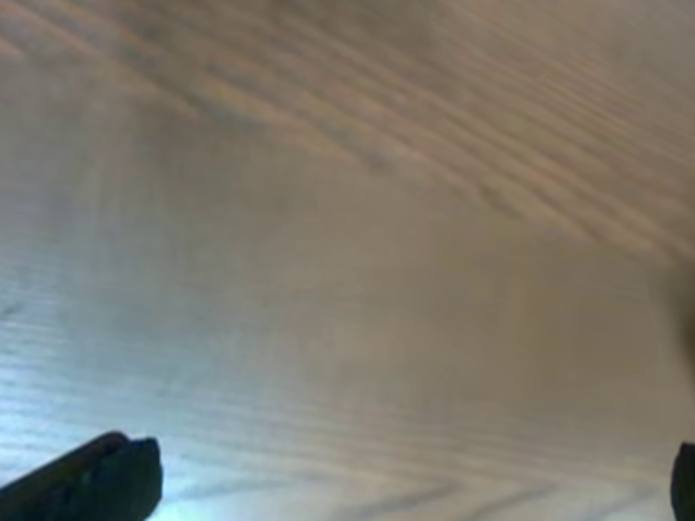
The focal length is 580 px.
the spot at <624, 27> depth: 38.4 centimeters.
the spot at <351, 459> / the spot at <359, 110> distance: 20.2 centimeters.
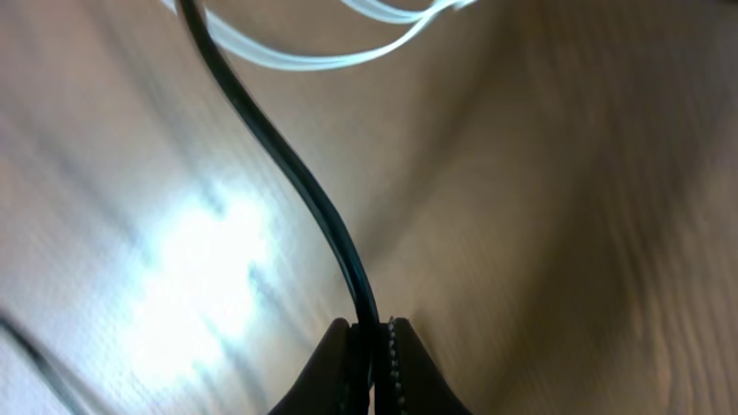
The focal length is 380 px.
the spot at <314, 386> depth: 6.2 centimeters.
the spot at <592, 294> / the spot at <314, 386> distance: 23.4 centimeters.
